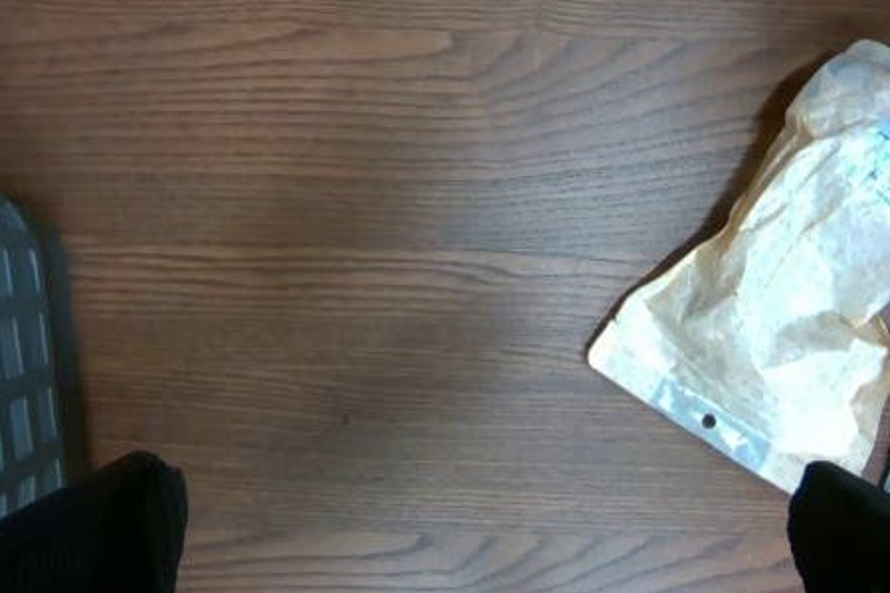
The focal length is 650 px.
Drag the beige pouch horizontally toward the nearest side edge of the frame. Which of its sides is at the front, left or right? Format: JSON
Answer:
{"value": "right"}
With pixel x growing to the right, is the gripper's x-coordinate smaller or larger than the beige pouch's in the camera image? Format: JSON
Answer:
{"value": "smaller"}
